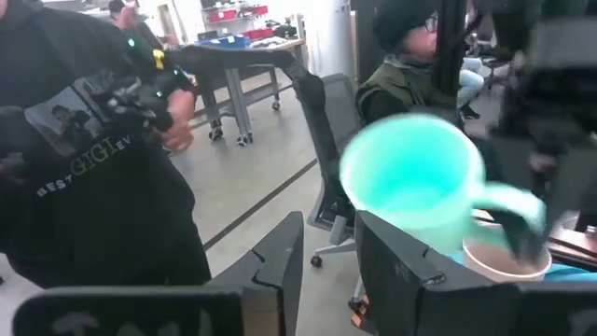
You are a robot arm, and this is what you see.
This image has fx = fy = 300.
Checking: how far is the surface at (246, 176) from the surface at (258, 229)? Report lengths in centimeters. 84.8cm.
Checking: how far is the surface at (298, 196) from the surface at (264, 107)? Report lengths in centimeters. 265.6cm.
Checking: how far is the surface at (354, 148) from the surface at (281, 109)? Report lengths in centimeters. 447.2cm.
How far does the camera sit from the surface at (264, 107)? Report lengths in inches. 189.8in.
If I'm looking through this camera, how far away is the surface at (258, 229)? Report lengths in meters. 2.207m.
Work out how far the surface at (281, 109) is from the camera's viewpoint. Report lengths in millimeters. 4591mm.
